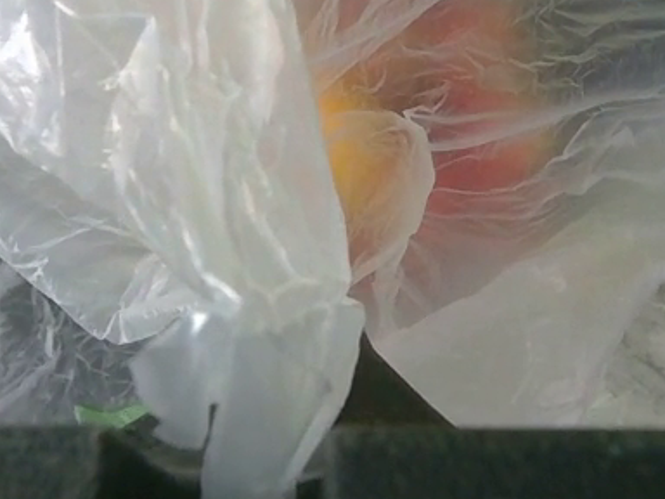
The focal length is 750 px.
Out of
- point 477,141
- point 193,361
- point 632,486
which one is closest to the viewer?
point 632,486

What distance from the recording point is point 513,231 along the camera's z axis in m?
0.281

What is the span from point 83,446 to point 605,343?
0.294m

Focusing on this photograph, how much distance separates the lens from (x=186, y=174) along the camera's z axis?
0.320 ft

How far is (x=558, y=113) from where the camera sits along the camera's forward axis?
0.916 ft

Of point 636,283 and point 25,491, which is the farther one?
point 636,283

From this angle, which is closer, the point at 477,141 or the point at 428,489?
the point at 428,489

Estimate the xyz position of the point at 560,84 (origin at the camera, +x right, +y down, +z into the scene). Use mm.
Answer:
(86, -62, 278)

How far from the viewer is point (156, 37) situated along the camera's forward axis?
10.2cm

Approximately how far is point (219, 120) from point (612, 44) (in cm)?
22.1

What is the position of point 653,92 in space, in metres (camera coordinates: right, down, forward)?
(0.121, -0.059, 0.278)

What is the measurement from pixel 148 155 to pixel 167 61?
13mm

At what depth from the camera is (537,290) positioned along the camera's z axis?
284mm

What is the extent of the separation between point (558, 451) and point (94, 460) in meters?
0.020

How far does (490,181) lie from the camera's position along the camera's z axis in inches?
10.94

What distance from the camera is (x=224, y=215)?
9.6cm

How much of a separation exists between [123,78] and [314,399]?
0.050 meters

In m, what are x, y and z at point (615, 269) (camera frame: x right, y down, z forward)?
(0.109, 0.008, 0.289)

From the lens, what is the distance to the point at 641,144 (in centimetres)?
28.1

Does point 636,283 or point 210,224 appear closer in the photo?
point 210,224

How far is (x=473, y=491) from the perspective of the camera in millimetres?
32

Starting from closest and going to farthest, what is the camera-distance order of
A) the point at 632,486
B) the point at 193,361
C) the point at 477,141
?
1. the point at 632,486
2. the point at 193,361
3. the point at 477,141
